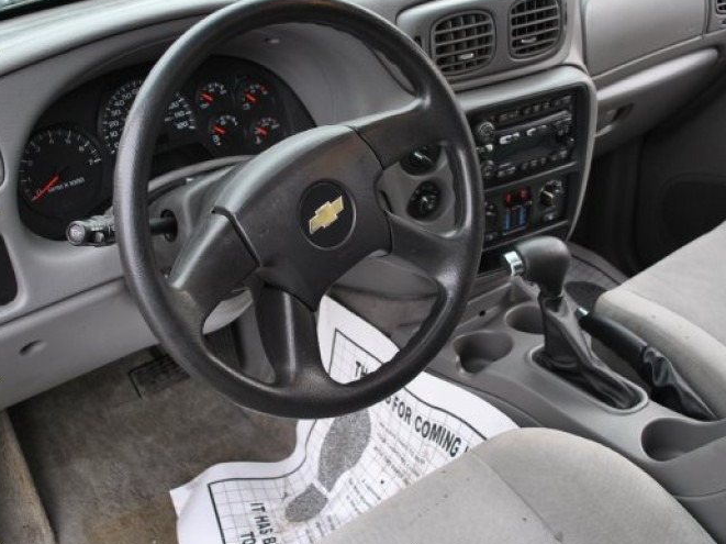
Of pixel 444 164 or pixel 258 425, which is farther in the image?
pixel 258 425

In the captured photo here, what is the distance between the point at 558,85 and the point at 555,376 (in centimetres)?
58

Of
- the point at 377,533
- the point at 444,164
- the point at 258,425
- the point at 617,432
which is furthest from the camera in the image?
the point at 258,425

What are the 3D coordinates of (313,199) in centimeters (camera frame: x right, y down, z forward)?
(-6, -8, 100)

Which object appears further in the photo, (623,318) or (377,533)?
(623,318)

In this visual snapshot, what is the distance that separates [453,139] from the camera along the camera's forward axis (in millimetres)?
1157

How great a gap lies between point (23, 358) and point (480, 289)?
0.91 meters

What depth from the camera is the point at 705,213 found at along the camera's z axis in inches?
89.1

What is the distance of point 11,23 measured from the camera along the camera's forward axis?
1382 millimetres

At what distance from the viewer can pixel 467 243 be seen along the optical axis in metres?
1.15

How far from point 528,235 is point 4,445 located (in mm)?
1173

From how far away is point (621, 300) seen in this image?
1.60 metres

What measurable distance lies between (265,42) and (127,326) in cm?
53

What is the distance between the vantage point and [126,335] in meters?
1.49

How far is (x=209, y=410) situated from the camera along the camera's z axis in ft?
6.52

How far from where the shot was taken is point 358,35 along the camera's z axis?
108cm

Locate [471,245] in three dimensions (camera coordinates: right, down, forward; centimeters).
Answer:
(14, -3, 115)

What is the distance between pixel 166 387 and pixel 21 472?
376mm

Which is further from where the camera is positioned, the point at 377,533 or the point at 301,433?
the point at 301,433

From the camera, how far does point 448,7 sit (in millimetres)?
1498

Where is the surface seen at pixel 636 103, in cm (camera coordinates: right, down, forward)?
(63, -39, 202)

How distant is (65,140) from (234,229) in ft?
1.50

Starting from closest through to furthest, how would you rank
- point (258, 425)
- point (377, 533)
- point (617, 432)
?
point (377, 533) < point (617, 432) < point (258, 425)
